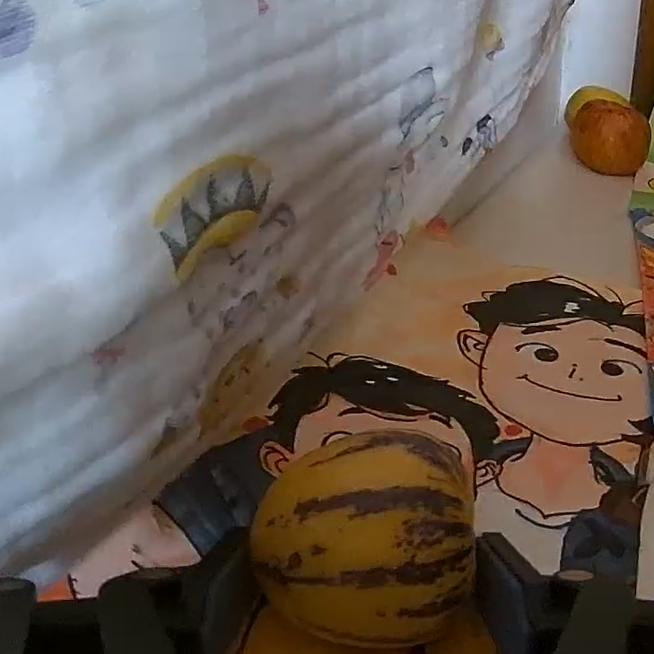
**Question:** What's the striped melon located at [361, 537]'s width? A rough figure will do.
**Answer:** I'd say 2 in.

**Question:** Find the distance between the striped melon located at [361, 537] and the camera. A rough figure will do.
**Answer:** About 5 in from the camera.

